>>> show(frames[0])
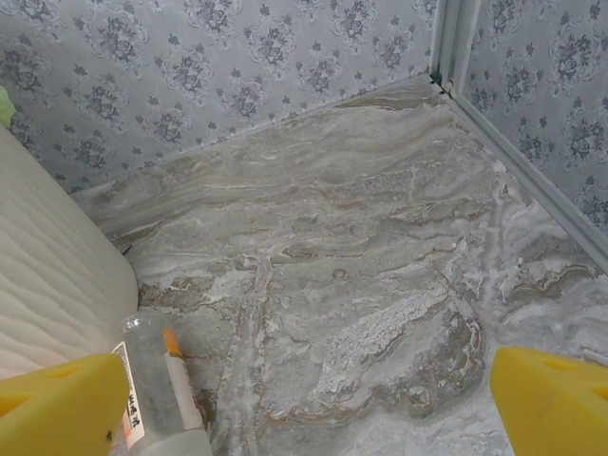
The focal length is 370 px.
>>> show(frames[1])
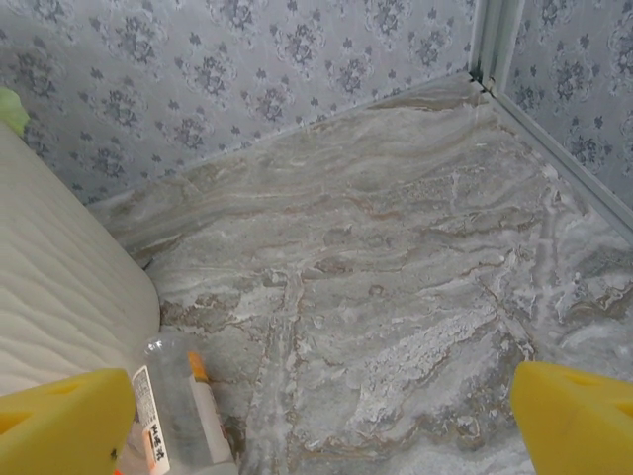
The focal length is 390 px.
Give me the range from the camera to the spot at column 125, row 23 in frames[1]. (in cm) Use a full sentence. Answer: The spot at column 125, row 23 in frames[1] appears at a camera distance of 39.8 centimeters.
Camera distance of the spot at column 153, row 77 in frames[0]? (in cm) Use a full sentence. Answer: The estimated depth of the spot at column 153, row 77 in frames[0] from the camera is 46.7 centimeters.
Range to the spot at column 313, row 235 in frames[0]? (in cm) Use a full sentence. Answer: The distance from the camera to the spot at column 313, row 235 in frames[0] comes out to 42.2 centimeters.
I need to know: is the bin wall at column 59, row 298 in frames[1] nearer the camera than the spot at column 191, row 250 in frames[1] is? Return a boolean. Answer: true
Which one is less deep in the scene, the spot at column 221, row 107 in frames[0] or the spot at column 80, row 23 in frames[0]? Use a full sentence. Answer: Of the spot at column 221, row 107 in frames[0] and the spot at column 80, row 23 in frames[0], nearest the camera position is the spot at column 80, row 23 in frames[0].
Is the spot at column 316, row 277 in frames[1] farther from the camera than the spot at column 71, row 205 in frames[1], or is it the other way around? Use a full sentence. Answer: In terms of distance to the camera, between the spot at column 316, row 277 in frames[1] and the spot at column 71, row 205 in frames[1] the larger belongs to the spot at column 316, row 277 in frames[1].
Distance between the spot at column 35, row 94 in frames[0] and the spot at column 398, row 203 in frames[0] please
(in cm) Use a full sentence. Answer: The 3D distance between the spot at column 35, row 94 in frames[0] and the spot at column 398, row 203 in frames[0] comes to 45.1 centimeters.
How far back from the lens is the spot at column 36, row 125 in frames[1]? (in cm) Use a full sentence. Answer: Looking through the camera, the spot at column 36, row 125 in frames[1] is about 44.8 centimeters away.
